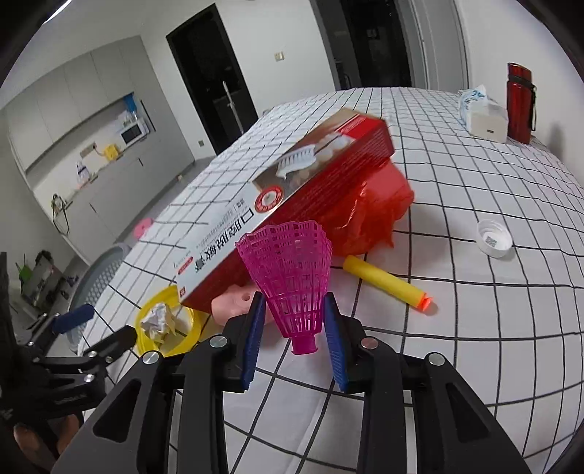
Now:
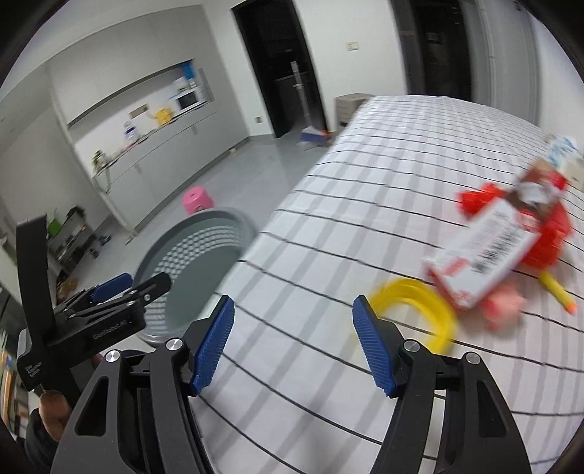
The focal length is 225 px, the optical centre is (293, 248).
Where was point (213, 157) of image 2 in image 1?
[162, 186]
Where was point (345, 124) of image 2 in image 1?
hidden
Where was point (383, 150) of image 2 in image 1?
[237, 162]
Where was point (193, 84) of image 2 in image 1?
[136, 116]
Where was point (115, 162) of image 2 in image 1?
[71, 203]
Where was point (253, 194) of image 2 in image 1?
hidden
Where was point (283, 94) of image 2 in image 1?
[222, 114]
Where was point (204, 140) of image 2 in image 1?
[151, 171]
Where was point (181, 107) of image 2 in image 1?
[126, 141]
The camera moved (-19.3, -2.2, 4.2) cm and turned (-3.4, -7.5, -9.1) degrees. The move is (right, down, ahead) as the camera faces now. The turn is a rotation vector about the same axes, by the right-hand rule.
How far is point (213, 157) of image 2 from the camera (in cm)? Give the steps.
In image 1: (162, 186)
Lens distortion: too large to triangulate
Depth ≈ 260.3 cm
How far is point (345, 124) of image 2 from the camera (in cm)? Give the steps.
In image 1: hidden, so can't triangulate
Depth ≈ 156.4 cm
